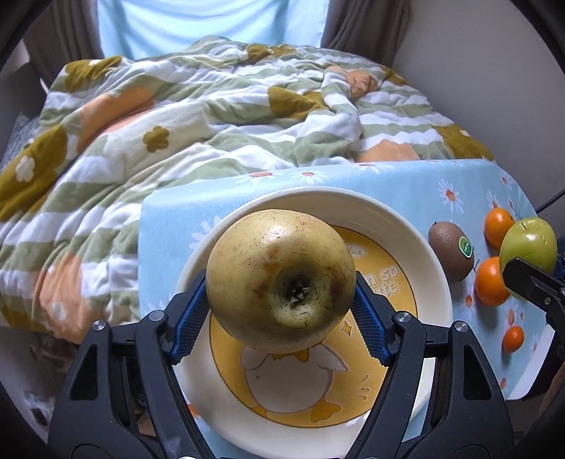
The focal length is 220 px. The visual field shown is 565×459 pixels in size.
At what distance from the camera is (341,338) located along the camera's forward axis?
134mm

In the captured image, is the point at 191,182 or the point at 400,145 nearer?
the point at 191,182

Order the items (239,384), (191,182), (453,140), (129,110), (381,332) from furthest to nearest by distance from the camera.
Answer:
(453,140) → (129,110) → (191,182) → (239,384) → (381,332)

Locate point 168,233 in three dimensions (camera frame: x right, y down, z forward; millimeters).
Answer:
(-95, 15, 165)

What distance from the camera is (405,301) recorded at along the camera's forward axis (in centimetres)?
14.8

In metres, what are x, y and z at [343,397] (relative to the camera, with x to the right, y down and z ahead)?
(0.045, 0.130, 0.110)

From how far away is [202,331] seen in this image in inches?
4.77

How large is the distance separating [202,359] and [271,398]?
54 millimetres

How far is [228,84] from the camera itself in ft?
1.752

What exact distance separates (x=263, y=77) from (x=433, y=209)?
2.291 feet

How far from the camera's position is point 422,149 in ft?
1.606

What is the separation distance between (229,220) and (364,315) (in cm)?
9.7

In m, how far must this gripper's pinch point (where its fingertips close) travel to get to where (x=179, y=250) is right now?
0.087

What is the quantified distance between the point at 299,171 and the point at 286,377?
0.622 ft

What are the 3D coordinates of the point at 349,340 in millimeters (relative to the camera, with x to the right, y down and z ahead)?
(49, 90, 133)

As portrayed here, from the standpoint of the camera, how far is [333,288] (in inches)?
3.25

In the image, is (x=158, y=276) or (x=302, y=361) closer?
(x=302, y=361)

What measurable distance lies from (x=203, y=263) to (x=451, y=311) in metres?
0.185

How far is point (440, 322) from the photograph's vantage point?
0.120 m

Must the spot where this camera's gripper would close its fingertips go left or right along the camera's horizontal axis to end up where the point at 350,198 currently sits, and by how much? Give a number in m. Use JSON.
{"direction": "right", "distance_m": 0.053}

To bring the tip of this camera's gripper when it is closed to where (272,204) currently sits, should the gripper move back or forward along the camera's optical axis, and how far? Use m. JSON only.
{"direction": "forward", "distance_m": 0.019}

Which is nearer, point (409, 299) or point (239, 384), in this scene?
point (239, 384)

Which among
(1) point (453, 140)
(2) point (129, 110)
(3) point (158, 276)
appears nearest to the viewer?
(3) point (158, 276)

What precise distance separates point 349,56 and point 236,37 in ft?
2.080

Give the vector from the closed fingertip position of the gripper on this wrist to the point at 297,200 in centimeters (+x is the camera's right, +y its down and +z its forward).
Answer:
(1.2, -4.6, 2.4)

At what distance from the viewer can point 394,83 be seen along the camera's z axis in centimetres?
75.5

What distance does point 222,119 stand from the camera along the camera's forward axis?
48.6 centimetres
